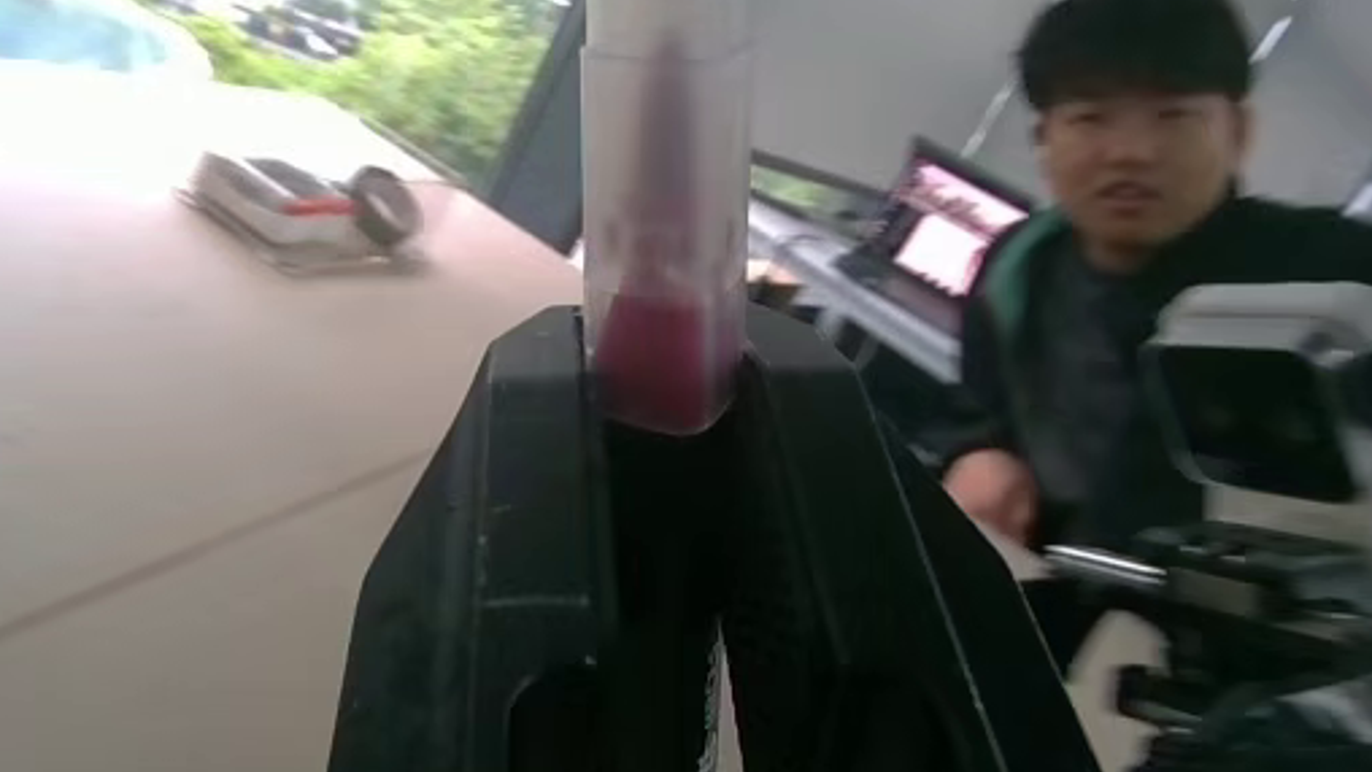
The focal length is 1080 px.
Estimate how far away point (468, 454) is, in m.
0.070
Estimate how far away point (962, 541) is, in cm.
6.5
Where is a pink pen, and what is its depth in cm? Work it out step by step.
Position in the image: (690, 268)
Opposite edges: (584, 188), (746, 188)
Apparent span = 746 − 584 = 162 px
True span ≈ 1.1 cm
Distance from the camera = focal length × true span ÷ apparent span = 1080 × 1.1 ÷ 162 = 7.3 cm
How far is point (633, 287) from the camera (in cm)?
7.3
